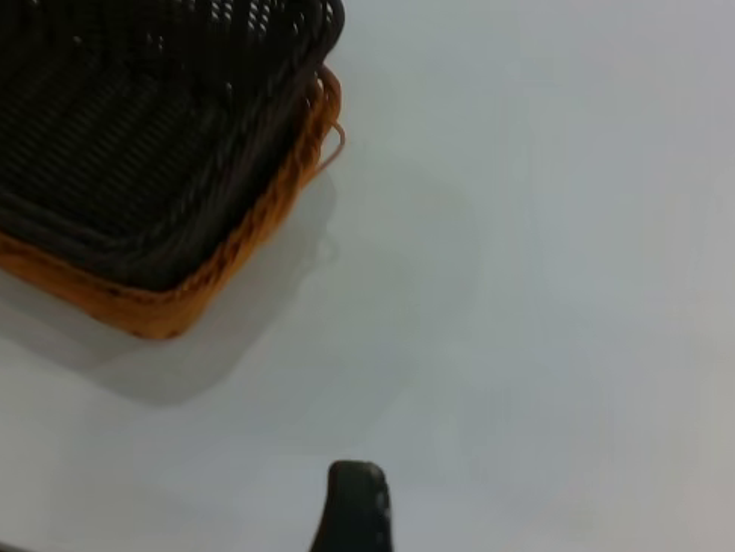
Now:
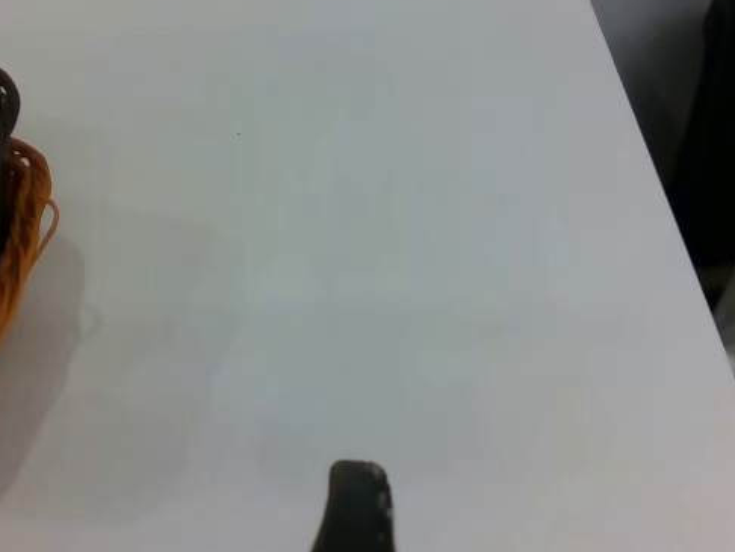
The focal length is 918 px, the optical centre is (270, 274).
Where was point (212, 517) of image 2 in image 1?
[401, 473]
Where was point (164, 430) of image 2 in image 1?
[374, 375]
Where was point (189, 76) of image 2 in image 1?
[482, 39]
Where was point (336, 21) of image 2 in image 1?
[648, 21]
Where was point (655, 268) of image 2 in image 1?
out of view
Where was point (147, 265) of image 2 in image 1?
[395, 214]
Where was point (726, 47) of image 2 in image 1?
out of view
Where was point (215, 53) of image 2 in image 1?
[514, 22]
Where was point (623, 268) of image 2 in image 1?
out of view
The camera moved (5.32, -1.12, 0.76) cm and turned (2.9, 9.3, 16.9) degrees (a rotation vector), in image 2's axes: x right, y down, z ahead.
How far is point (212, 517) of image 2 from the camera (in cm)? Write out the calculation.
In image 1: (401, 473)
Lens distortion: small
Without the rotation = (401, 473) rotated by (-2.9, -9.3, -16.9) degrees = (313, 493)
Disparity in x = 313 - 212 = 101 px
Pixels from centre = 313 - 270 = 43 px
Depth = (focal length * move right - pixels from centre * move ahead) / disparity = (918 * 5.32 - 43 * 0.76) / 101 = (4883.76 - 32.68) / 101 = 4851.08 / 101 = 48.0 cm
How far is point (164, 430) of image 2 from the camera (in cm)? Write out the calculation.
In image 1: (374, 375)
Lens distortion: small
Without the rotation = (374, 375) rotated by (-2.9, -9.3, -16.9) degrees = (258, 408)
Disparity in x = 258 - 164 = 94 px
Pixels from centre = 258 - 270 = -12 px
Depth = (focal length * move right - pixels from centre * move ahead) / disparity = (918 * 5.32 - (-12) * 0.76) / 94 = (4883.76 - (-9.12)) / 94 = 4892.88 / 94 = 52.1 cm
